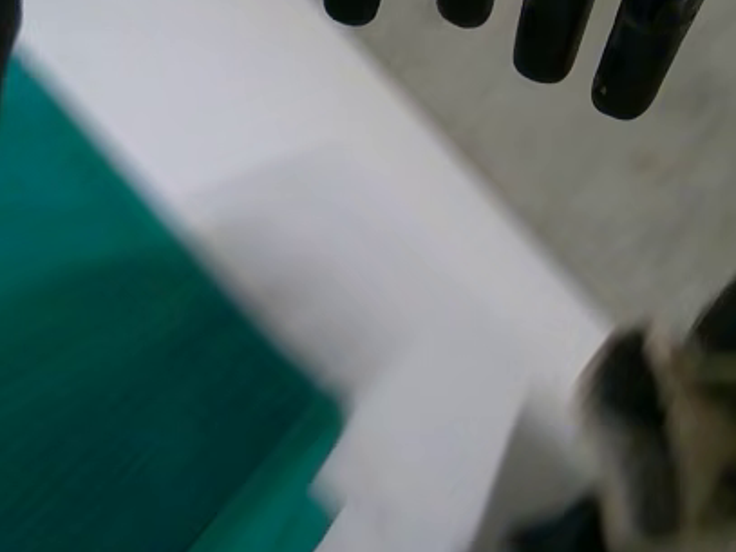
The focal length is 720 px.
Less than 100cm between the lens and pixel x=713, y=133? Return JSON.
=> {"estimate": true}
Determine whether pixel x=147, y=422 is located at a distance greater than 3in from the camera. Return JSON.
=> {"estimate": true}
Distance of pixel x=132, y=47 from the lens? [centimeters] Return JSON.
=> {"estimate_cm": 33.5}
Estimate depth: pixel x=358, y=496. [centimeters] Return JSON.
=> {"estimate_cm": 25.4}
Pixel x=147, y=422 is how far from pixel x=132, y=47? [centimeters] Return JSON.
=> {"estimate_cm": 20.4}
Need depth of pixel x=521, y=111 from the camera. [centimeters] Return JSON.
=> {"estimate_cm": 57.4}
